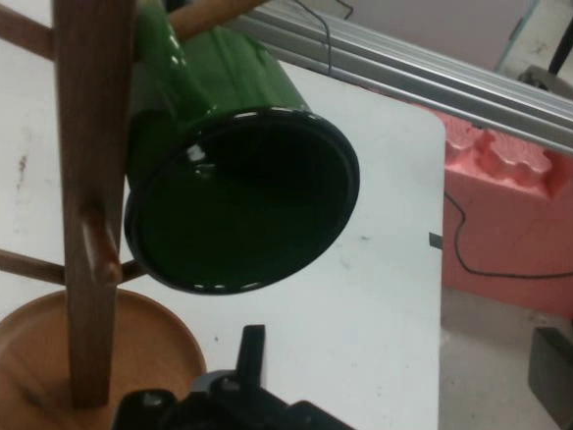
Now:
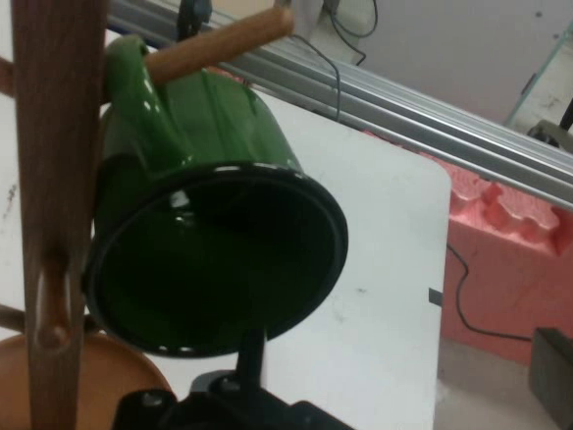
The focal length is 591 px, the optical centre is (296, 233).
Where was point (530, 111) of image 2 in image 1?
[518, 57]
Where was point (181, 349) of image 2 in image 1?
[215, 286]
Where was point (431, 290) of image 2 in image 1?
[431, 234]
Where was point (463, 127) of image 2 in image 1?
[454, 75]
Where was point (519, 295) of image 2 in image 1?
[515, 239]
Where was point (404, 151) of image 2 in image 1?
[397, 103]
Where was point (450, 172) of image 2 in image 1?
[444, 122]
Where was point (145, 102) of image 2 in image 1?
[173, 57]
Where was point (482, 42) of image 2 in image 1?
out of view
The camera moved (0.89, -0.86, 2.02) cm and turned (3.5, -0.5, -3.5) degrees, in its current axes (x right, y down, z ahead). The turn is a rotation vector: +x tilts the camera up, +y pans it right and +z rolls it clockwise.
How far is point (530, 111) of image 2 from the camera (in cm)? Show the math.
In image 1: (518, 57)
Lens distortion: small
Corrected for the turn = (518, 57) rotated by (-3.5, 0.5, 3.5) degrees = (530, 109)
Shift in y = 109 − 111 = -2 px, too small to triangulate
Estimated depth ≈ 204.0 cm
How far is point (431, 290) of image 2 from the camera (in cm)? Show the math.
In image 1: (431, 234)
Lens distortion: small
Corrected for the turn = (431, 234) rotated by (-3.5, 0.5, 3.5) degrees = (435, 279)
Shift in y = 279 − 290 = -11 px
Pixels from centre = 279 − 233 = 46 px
Depth = (focal length × move down − pixels from centre × move ahead) / shift = (591 × (-0.86) − 46 × 2.02) / (-11) = (-508.26 − 92.92) / (-11) = -601.18 / (-11) = 54.7 cm
